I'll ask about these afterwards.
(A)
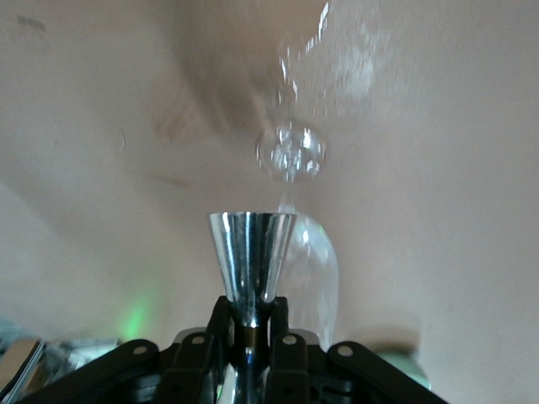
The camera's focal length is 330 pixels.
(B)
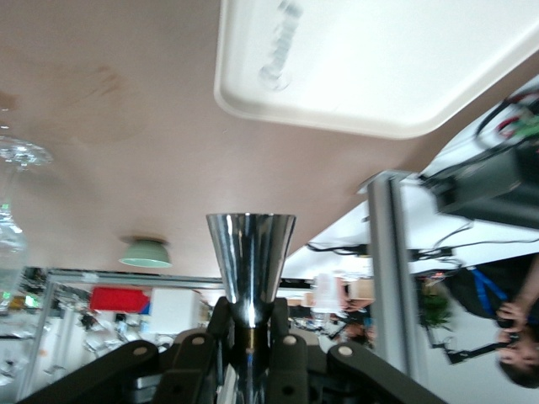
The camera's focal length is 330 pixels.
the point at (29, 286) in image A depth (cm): 57
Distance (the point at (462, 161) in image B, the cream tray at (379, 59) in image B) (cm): 24
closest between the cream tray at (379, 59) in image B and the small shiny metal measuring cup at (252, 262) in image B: small shiny metal measuring cup
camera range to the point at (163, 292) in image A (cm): 54
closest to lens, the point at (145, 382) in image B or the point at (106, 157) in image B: point at (145, 382) in image B
